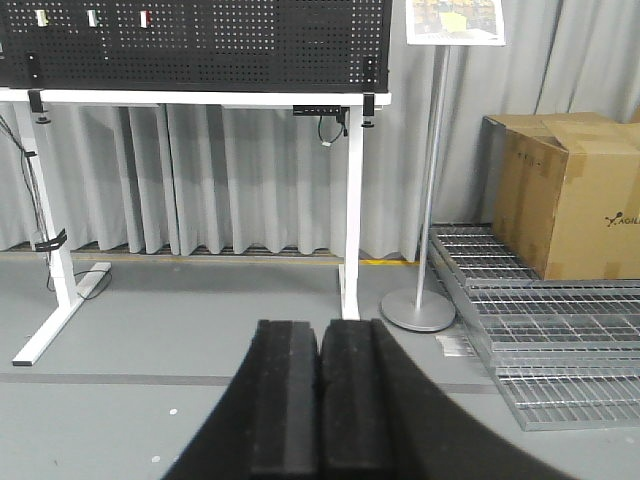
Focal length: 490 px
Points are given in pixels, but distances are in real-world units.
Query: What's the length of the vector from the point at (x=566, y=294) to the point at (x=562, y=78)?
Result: About 97.1 cm apart.
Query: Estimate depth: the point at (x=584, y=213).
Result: 159.4 cm or so.
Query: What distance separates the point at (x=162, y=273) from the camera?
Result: 214.2 cm, roughly.
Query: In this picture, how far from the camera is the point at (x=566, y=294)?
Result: Close to 171.0 cm.
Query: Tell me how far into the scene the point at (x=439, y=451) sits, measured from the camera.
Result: 7.0 cm.
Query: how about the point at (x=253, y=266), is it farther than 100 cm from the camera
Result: yes
